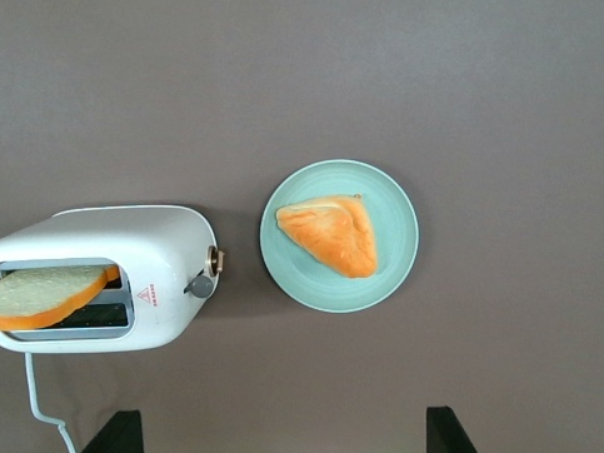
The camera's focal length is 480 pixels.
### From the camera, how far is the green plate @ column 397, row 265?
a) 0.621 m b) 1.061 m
a

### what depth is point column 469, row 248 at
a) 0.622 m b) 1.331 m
a

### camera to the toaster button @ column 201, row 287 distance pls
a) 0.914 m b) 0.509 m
b

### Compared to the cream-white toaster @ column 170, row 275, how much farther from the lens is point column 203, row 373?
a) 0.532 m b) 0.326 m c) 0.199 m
c

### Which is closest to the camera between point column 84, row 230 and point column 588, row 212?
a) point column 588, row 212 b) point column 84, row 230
b

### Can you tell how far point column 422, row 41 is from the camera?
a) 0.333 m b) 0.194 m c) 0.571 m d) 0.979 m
c

